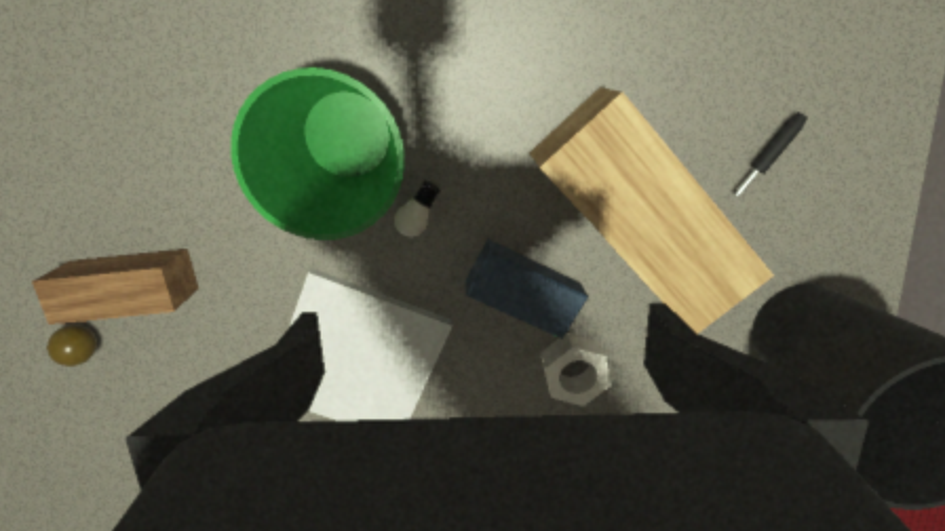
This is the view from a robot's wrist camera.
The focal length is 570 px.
[INFO] gripper advance to level with the cup near <317, 154> (cm): 17.9
[INFO] gripper advance to level with the plug (cm): 17.9
[INFO] gripper advance to level with the nut (cm): 17.5
[INFO] gripper advance to level with the tile near <370, 348> (cm): 17.2
[INFO] gripper advance to level with the block near <650, 209> (cm): 14.1
[INFO] gripper advance to level with the point at <608, 72> (cm): 18.7
[INFO] lateral correction for the nut: right
